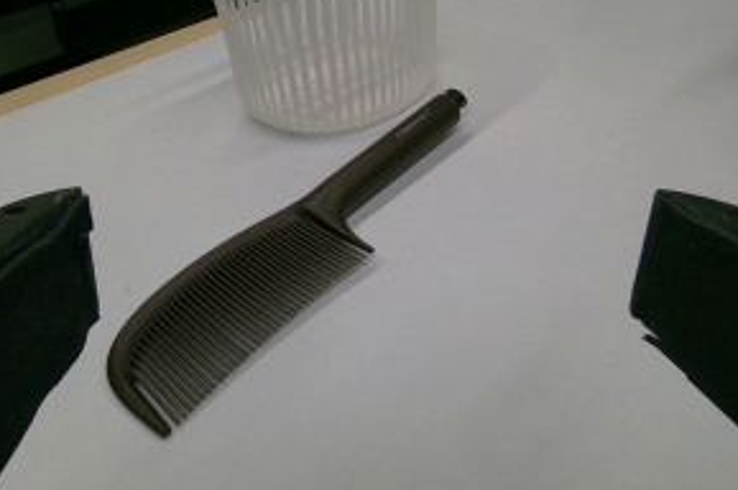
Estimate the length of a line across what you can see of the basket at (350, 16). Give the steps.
Actual size ≈ 11.5 cm
Endpoints: (220, 16), (435, 16)
Size in the image = 435 − 220 = 215 px
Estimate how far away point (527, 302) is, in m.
0.201
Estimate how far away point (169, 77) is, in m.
0.401
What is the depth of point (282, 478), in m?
0.157
